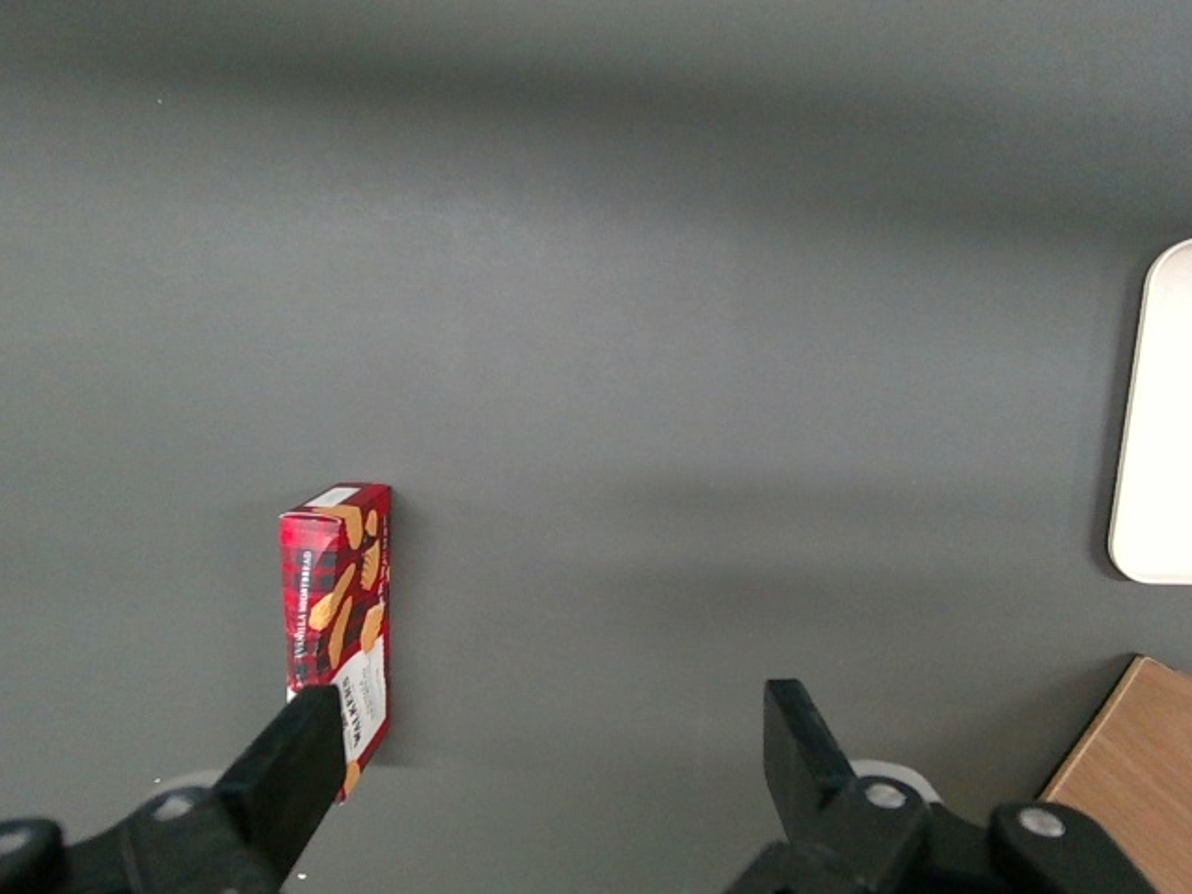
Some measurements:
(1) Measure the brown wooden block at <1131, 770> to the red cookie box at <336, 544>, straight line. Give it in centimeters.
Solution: roughly 58.6cm
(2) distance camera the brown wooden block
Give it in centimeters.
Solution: Maybe 52.1cm.
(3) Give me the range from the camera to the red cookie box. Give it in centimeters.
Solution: It's about 47.3cm away.
